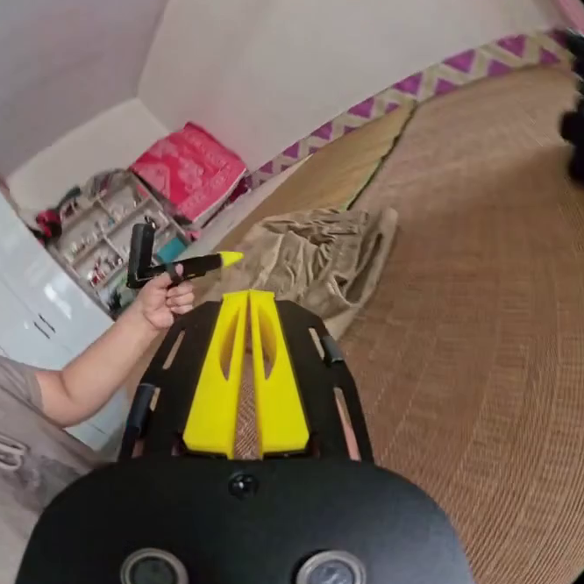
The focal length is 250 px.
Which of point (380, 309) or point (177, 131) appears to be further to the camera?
point (177, 131)

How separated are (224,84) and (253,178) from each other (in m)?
1.219

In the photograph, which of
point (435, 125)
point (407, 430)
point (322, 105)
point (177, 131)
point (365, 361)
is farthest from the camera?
point (177, 131)

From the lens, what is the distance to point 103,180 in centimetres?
231.8

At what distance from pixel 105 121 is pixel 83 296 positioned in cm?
270.6

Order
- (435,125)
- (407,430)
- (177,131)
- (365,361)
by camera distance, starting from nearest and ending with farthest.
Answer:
(407,430) → (365,361) → (435,125) → (177,131)

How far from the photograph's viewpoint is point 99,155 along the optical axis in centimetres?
242.1

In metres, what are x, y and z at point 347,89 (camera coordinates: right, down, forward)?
(0.524, -1.652, 1.661)

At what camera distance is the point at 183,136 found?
264.5 cm

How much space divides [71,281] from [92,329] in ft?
1.717

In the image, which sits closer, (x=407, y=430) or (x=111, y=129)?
(x=407, y=430)

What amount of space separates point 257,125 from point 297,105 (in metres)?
0.593

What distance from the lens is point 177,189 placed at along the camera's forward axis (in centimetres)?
259.8

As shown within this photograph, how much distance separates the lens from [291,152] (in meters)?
2.413

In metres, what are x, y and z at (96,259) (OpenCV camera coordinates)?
(-2.398, -0.427, 2.439)

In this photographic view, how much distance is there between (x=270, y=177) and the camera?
9.245 feet

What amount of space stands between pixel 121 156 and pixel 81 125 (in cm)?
85.8

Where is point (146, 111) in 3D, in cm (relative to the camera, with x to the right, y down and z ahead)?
(-210.1, -281.0, 279.5)

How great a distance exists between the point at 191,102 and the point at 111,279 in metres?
2.480

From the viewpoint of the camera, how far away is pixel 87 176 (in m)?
2.334

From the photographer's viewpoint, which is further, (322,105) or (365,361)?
(322,105)

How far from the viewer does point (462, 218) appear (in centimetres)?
37.6

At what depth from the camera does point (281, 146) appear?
244.4 cm
